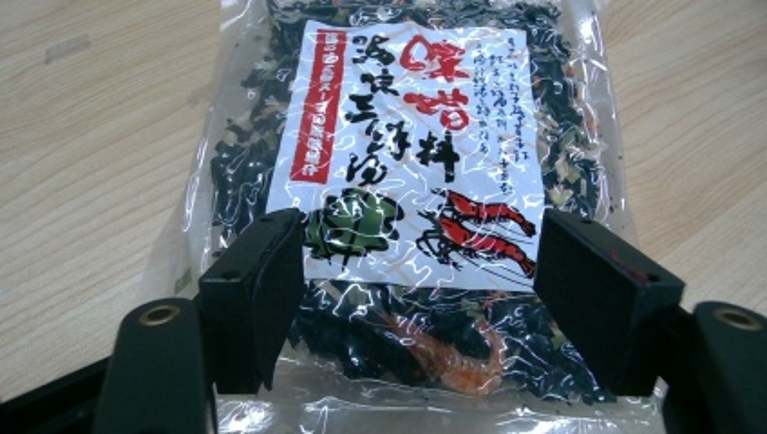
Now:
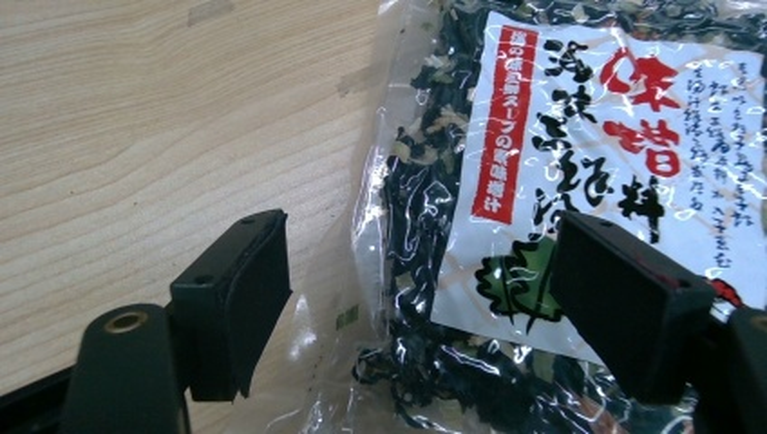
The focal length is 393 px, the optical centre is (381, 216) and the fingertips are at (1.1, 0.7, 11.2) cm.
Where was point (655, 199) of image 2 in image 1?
[450, 148]
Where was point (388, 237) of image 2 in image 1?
[213, 208]
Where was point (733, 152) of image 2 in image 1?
[509, 105]
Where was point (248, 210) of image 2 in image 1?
[102, 215]
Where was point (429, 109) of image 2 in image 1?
[257, 102]
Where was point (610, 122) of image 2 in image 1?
[410, 93]
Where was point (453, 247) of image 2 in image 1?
[273, 208]
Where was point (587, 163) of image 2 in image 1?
[390, 127]
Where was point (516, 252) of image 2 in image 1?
[330, 205]
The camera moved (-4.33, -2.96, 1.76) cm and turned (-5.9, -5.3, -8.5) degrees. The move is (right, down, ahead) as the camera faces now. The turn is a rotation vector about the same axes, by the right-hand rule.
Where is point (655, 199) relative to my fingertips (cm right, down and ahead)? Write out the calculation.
In image 1: (450, 148)
Lens distortion: small
Corrected for the turn = (450, 148) rotated by (5.9, 5.3, 8.5) degrees = (503, 118)
Shift in x = 503 - 655 = -152 px
Pixels from centre = 503 - 381 = 122 px
Depth = (focal length * move right - pixels from centre * move ahead) / shift = (393 * (-4.33) - 122 * 1.76) / (-152) = (-1701.69 - 214.72) / (-152) = -1916.41 / (-152) = 12.6 cm
Right of the camera = (x - centre x) * depth / focal length = (655 - 381) * 12.6 / 393 = 8.8 cm
Down from the camera = (y - centre y) * depth / focal length = (199 - 216) * 12.6 / 393 = -0.5 cm
From the fingertips = (right, down, depth) - fingertips = (8.8, -0.5, 12.6) - (1.1, 0.7, 11.2) = (7.7, -1.2, 1.4) cm
Between the fingers? no
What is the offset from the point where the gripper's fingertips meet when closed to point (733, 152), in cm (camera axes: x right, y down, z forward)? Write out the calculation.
In image 1: (509, 105)
Lens distortion: small
Corrected for the turn = (509, 105) rotated by (5.9, 5.3, 8.5) degrees = (575, 80)
Shift in x = 575 - 733 = -158 px
Pixels from centre = 575 - 381 = 194 px
Depth = (focal length * move right - pixels from centre * move ahead) / shift = (393 * (-4.33) - 194 * 1.76) / (-158) = (-1701.69 - 341.44) / (-158) = -2043.13 / (-158) = 12.9 cm
Right of the camera = (x - centre x) * depth / focal length = (733 - 381) * 12.9 / 393 = 11.6 cm
Down from the camera = (y - centre y) * depth / focal length = (152 - 216) * 12.9 / 393 = -2.1 cm
From the fingertips = (right, down, depth) - fingertips = (11.6, -2.1, 12.9) - (1.1, 0.7, 11.2) = (10.5, -2.8, 1.7) cm
Between the fingers? no
